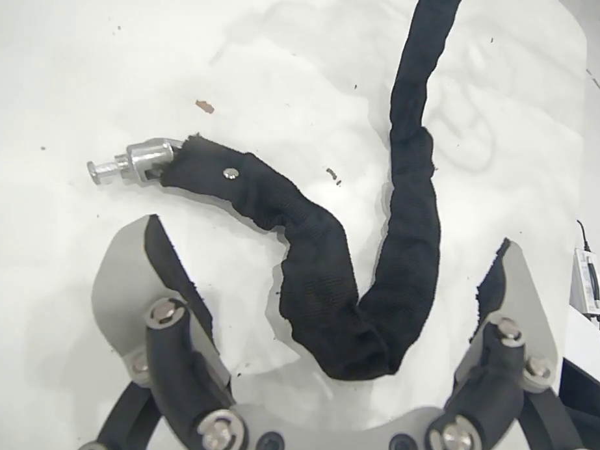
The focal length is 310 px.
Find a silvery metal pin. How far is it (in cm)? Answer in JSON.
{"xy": [128, 163], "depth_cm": 14.0}
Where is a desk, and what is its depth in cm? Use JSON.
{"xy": [69, 9], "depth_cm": 15.7}
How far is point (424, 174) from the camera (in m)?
0.20
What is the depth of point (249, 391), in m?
0.14
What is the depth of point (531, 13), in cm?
38.5
